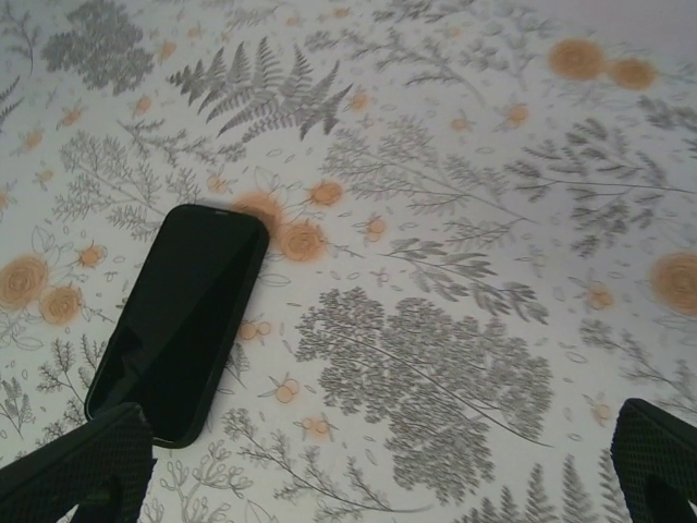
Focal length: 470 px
[request] Distance from the jaw tips to the black phone case @ (251, 222) along the approach axis?
[reply] It's 8.7 in.
[request] You're trying to reach the black phone case @ (251, 222). Move left or right?
[reply] Left, that's it.
